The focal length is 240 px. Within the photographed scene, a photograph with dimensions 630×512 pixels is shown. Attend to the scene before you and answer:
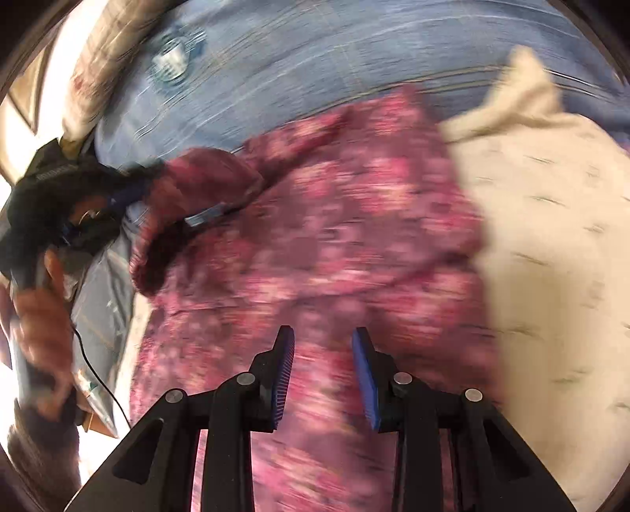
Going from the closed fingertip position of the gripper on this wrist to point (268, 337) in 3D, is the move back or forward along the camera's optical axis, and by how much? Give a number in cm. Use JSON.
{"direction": "forward", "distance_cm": 4.5}

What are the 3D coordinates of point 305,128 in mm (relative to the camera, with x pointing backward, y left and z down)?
(-243, 16, -159)

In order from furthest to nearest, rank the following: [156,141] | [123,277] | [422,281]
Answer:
[123,277], [156,141], [422,281]

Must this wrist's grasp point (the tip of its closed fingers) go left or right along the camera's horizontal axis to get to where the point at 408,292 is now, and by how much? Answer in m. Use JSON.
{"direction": "right", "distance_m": 0.054}

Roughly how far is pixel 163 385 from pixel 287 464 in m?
0.18

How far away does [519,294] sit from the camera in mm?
109

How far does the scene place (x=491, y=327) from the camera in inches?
4.34

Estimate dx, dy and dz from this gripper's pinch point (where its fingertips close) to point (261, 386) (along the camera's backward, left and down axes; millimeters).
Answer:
(54, 21, 5)

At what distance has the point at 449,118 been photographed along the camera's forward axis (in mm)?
195

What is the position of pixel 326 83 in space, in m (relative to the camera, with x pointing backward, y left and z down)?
(-0.225, -0.009, -0.218)

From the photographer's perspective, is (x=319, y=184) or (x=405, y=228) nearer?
(x=405, y=228)

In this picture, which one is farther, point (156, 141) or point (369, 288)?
point (156, 141)

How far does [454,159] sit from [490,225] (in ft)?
0.27

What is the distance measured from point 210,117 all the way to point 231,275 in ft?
0.87

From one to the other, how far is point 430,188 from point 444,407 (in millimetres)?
150

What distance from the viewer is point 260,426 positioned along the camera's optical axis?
0.06 metres

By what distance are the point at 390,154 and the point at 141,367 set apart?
40.2 cm

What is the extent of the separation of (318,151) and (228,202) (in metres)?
0.12

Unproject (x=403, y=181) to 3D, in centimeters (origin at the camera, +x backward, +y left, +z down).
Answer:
(-17.4, -6.6, -6.8)

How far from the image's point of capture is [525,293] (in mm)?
107

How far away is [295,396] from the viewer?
0.462ft

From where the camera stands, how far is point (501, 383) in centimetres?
9.2

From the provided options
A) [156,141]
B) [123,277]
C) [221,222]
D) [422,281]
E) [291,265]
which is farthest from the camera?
[123,277]

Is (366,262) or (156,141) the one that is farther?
(156,141)

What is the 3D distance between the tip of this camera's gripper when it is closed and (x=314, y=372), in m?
0.03

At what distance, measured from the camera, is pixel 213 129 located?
0.31m

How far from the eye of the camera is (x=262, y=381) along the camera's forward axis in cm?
7.8
